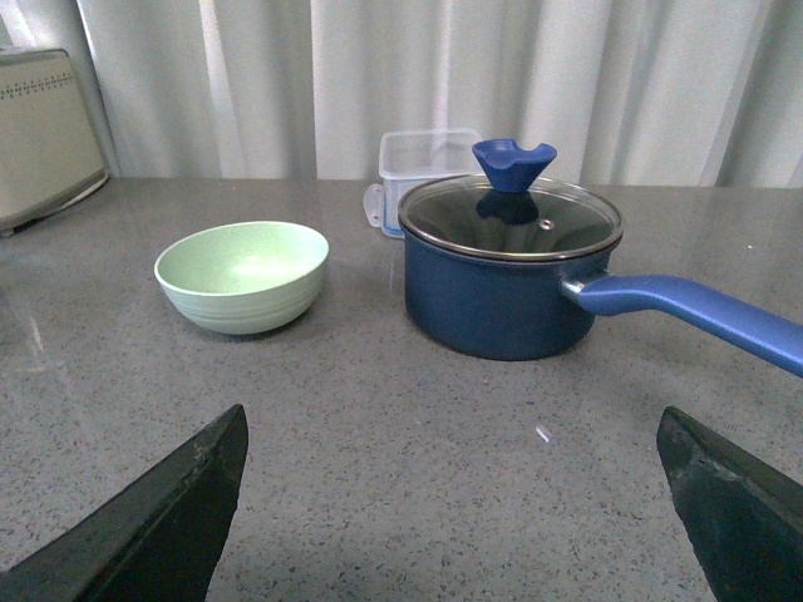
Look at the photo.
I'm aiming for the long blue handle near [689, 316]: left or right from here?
right

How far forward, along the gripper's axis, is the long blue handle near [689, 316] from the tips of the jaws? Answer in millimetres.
roughly 149 millimetres

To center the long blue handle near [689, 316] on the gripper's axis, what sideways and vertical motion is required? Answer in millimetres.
right by 143 millimetres and down by 66 millimetres

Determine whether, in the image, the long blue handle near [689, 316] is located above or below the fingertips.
above

